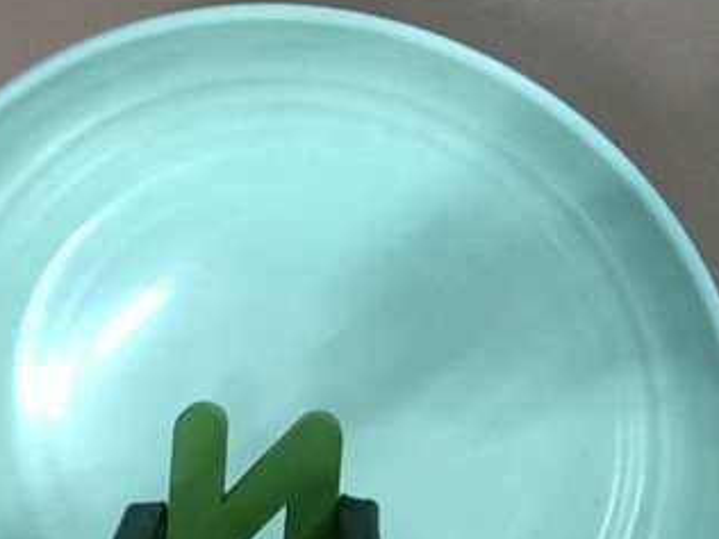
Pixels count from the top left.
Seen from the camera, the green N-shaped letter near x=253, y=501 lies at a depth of 0.149 meters.
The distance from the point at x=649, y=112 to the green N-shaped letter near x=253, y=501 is 0.111 meters.
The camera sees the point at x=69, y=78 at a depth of 0.169 meters.
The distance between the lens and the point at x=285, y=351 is 0.196 meters.
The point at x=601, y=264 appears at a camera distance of 0.184 meters.
